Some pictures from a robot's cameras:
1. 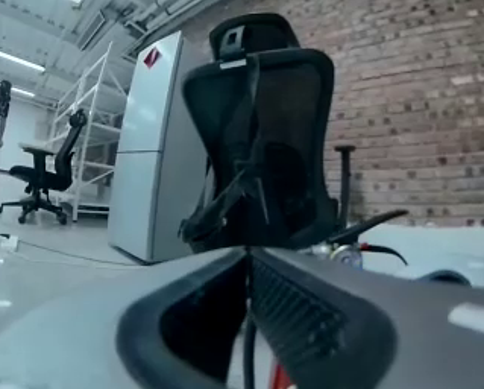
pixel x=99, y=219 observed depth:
2.40 m
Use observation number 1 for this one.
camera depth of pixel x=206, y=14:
2.04 m
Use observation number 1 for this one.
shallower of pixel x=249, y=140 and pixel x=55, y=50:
pixel x=249, y=140
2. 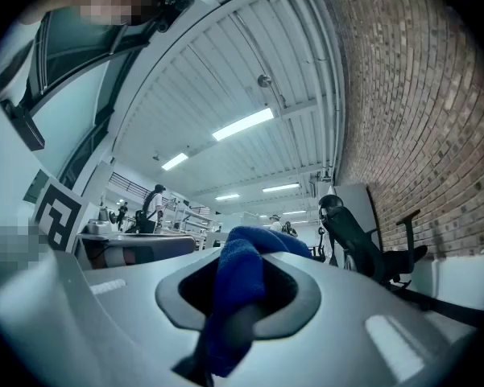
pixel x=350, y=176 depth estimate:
2.01 m
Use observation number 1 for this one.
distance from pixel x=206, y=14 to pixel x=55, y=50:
3.70 m
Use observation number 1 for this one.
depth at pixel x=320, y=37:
1.25 m
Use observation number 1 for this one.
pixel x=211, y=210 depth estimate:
0.59 m
